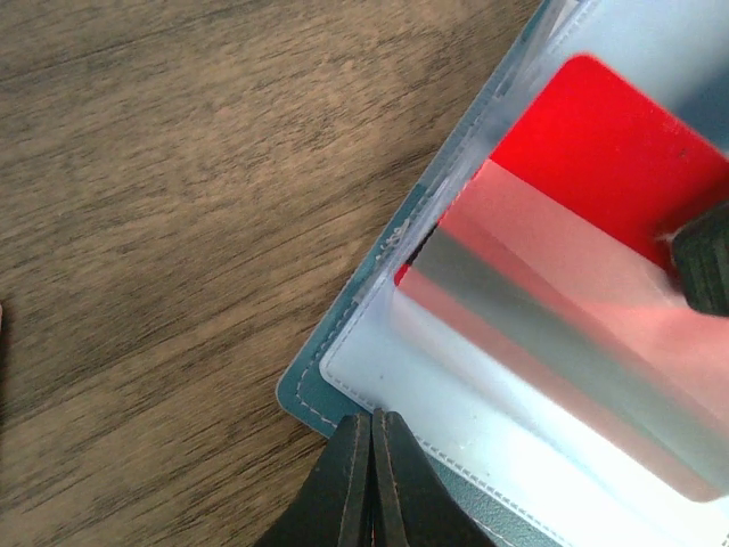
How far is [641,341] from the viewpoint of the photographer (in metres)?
0.087

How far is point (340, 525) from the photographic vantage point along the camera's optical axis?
54 mm

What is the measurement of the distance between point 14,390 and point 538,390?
109 millimetres

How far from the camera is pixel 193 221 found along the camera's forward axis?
99mm

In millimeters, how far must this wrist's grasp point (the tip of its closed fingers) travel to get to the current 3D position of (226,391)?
33

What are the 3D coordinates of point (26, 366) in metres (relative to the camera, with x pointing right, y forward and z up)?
(-0.072, 0.093, -0.019)

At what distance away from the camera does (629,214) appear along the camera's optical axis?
0.077 metres

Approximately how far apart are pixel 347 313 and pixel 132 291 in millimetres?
47

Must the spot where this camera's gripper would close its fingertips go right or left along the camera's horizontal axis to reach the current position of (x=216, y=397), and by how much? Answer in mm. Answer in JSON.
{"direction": "left", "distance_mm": 34}

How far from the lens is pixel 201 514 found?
0.311 ft

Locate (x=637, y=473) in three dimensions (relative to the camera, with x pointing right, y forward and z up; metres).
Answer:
(0.056, 0.092, -0.041)

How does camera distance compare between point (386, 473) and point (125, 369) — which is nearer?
point (386, 473)

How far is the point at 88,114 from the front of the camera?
98 mm

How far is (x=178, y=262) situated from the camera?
0.098 meters

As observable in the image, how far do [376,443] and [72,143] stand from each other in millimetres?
91

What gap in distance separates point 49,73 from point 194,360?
7.1 centimetres

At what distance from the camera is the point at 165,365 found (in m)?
0.096

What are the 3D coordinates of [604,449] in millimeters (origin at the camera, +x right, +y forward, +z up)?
(49, 92, -36)

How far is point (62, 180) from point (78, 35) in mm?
33

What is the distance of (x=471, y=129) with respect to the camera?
0.107 m

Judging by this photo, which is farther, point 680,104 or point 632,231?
point 680,104

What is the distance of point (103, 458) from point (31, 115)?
76 mm

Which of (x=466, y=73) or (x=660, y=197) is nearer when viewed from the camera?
(x=660, y=197)

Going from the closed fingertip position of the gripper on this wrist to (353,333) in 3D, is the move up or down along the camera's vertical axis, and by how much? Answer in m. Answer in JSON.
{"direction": "up", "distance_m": 0.023}

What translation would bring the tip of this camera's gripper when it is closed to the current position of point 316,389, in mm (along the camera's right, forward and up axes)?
(-12, 2, 10)
